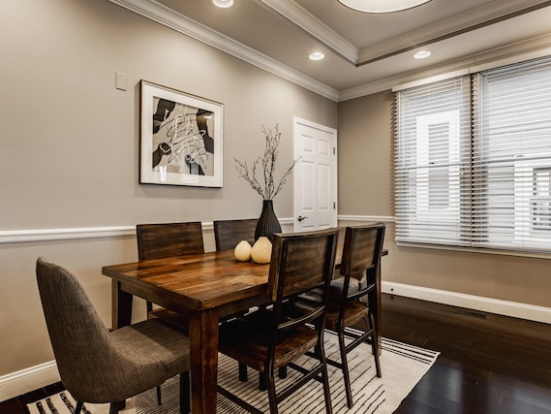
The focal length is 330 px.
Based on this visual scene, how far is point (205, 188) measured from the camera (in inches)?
116

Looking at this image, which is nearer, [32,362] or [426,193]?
[32,362]

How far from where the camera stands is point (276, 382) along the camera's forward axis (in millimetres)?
2004

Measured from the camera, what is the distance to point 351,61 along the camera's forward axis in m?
3.60

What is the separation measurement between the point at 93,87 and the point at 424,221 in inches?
137

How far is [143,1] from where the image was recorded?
243 cm

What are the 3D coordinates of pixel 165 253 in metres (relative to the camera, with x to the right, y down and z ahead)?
(-0.73, 0.31, 2.15)

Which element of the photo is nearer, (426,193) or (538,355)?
(538,355)

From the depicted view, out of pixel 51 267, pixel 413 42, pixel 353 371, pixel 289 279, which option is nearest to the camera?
pixel 51 267

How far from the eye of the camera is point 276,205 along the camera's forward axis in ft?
12.1

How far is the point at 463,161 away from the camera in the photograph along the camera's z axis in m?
3.50

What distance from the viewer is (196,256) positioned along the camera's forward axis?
2160 millimetres

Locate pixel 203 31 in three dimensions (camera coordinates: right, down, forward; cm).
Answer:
(-63, -154, 286)

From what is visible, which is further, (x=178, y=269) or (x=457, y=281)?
(x=457, y=281)

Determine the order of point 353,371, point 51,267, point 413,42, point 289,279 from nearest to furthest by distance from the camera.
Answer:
1. point 51,267
2. point 289,279
3. point 353,371
4. point 413,42

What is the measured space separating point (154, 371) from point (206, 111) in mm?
2214

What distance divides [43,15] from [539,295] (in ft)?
15.0

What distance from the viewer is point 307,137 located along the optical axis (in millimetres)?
4098

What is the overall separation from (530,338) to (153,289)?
3.03m

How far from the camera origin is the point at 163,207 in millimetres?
2617

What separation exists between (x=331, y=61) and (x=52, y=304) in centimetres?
340

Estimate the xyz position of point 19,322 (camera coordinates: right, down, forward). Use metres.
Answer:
(-1.52, 0.69, 1.92)

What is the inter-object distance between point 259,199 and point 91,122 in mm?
1712
